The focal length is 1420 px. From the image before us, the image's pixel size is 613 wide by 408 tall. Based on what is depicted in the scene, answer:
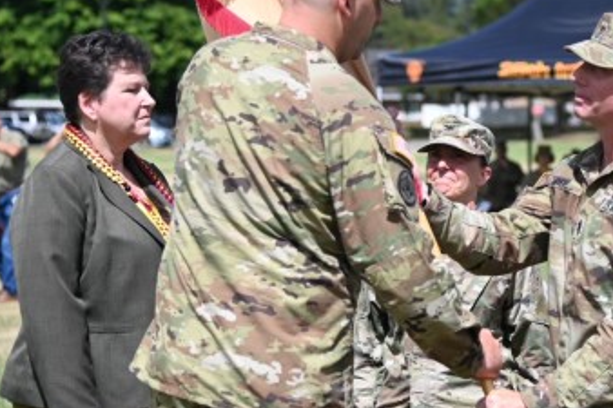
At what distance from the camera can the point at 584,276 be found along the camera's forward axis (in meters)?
4.08

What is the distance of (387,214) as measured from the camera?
11.1ft

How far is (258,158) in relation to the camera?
3414 mm

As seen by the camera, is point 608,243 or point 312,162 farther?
point 608,243

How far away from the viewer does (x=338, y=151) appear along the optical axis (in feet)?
11.1

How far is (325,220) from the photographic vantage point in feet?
11.3

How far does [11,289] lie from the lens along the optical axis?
14.8 m

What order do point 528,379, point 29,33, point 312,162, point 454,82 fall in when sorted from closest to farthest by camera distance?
point 312,162, point 528,379, point 454,82, point 29,33

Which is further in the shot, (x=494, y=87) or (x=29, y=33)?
(x=29, y=33)

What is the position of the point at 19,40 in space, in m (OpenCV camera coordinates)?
(-12.89, -7.33, 65.24)

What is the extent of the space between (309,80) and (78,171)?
123cm

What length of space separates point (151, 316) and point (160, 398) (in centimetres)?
86

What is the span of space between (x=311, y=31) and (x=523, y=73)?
584 inches

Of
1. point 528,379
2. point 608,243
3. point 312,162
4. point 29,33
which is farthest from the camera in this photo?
point 29,33

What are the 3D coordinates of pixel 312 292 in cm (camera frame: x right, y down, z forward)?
(2, 21, 342)

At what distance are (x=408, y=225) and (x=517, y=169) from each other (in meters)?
19.1

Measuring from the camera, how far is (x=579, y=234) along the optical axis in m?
4.13

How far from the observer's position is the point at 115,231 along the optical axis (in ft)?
14.4

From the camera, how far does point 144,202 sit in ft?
14.9

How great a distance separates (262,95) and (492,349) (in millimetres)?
891

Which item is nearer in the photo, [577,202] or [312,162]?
[312,162]

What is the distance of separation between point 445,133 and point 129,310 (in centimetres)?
143

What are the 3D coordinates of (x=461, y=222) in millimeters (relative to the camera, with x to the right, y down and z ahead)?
(482, 56, 4387)
